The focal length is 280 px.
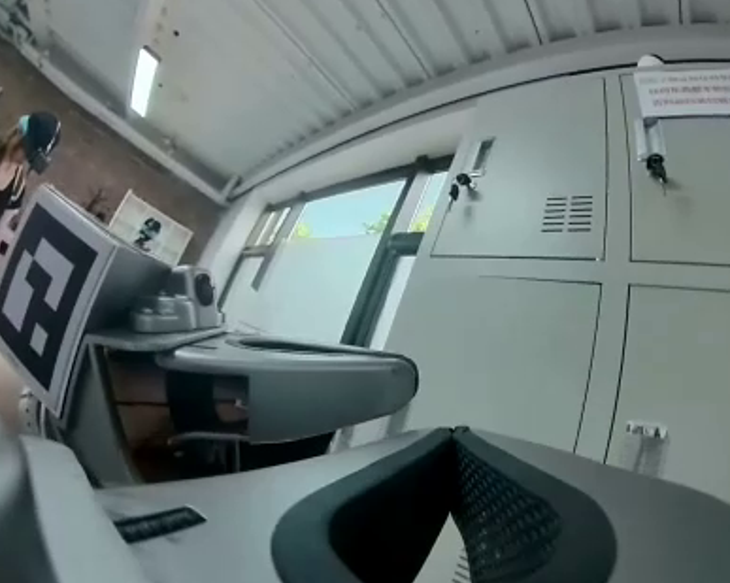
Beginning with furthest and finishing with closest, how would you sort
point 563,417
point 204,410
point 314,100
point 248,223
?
point 248,223 → point 314,100 → point 563,417 → point 204,410

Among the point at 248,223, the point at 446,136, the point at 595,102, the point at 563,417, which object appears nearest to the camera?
the point at 563,417

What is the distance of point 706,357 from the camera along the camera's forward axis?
134 millimetres

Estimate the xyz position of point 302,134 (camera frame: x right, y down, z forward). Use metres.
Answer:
(-0.644, -1.437, 2.552)

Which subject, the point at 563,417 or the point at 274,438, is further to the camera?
the point at 563,417

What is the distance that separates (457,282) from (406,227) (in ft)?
4.547

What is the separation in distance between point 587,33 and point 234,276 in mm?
3779

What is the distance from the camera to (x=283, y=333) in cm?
219.9

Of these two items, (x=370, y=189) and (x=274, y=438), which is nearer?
(x=274, y=438)

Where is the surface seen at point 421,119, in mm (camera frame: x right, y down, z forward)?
(291, -1046, 1551)

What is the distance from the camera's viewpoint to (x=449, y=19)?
1107mm

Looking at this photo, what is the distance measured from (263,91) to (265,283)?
66.35 inches

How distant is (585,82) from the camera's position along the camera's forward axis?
34.8cm

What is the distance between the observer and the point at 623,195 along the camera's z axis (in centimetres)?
24.5

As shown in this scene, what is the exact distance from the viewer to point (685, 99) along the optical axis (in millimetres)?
196

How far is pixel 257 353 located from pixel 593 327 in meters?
0.297

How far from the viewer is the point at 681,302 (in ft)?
0.543

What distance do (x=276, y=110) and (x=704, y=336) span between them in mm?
2973

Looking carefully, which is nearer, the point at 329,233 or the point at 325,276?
the point at 325,276

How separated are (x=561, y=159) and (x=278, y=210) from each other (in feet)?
11.574

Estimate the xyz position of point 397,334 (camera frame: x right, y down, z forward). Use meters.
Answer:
(0.045, 0.064, 0.418)

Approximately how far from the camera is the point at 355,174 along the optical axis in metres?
2.333

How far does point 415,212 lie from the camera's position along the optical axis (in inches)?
68.38
